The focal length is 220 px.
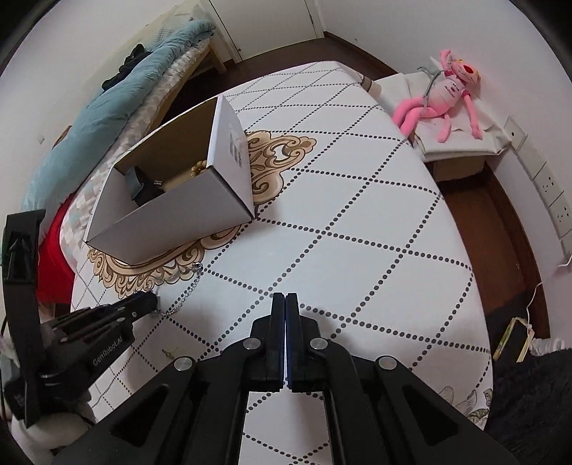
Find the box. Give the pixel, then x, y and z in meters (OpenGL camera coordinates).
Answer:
(172, 215), at (-0.089, 0.022, -0.158)

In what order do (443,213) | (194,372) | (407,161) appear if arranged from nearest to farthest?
1. (194,372)
2. (443,213)
3. (407,161)

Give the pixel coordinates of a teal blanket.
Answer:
[118,100]

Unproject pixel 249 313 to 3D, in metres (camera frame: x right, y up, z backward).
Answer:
(-0.025, -0.051, -0.155)

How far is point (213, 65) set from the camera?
1548mm

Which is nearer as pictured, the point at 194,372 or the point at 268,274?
the point at 194,372

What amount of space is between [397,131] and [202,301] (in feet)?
0.793

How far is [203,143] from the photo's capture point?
224 mm

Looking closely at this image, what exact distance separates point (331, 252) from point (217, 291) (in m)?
0.095

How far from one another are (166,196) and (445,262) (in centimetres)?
20.2

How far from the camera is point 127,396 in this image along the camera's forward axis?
0.151 meters

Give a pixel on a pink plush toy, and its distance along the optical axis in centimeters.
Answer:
(447,97), 40.2 centimeters

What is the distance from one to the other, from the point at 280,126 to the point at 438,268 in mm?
216

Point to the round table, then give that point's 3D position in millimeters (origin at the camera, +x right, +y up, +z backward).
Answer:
(358, 233), at (53, 7, -154)

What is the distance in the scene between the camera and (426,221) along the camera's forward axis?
0.139 meters

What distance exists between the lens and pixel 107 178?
0.198 meters

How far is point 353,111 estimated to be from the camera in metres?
0.209

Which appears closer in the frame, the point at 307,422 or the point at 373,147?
the point at 307,422

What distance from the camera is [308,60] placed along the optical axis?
119.3 cm

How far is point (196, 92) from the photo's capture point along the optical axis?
4.951 feet

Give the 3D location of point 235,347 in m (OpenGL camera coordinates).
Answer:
(-0.019, -0.040, -0.076)

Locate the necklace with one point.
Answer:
(192, 286)
